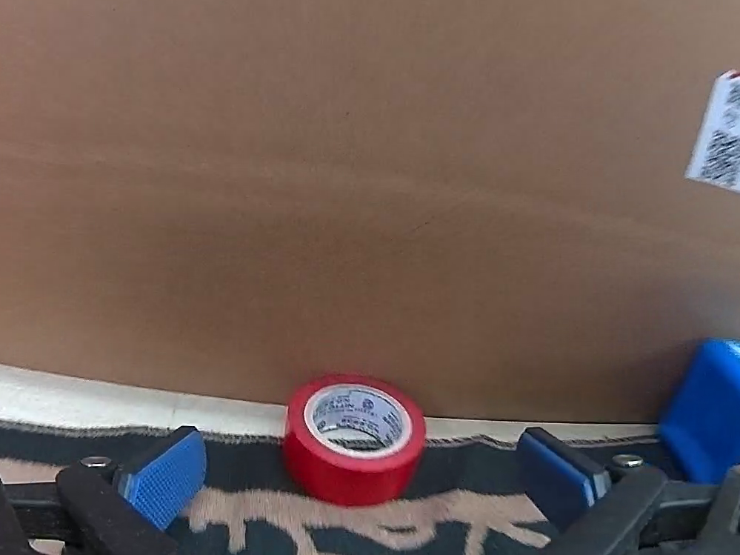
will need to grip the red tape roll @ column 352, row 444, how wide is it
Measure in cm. 4.3 centimetres
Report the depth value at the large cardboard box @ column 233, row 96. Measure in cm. 13.7 centimetres
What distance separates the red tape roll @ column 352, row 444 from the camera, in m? 0.176 metres
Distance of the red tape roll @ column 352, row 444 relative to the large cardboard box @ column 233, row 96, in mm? 113 millimetres
